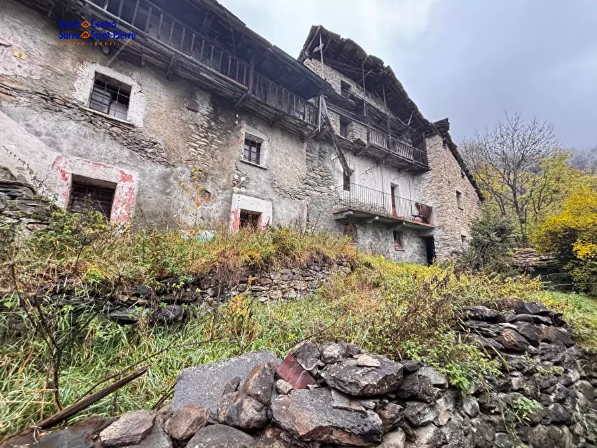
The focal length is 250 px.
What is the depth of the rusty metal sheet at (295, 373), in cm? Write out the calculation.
Opposite edges: (287, 354), (317, 385)
Actual size: about 34.2 cm
Apparent size = sqrt((317 - 287)^2 + (385 - 354)^2) = 43 px
Distance = focal length * actual size / apparent size = 250 * 34.2 / 43 = 198.8 cm
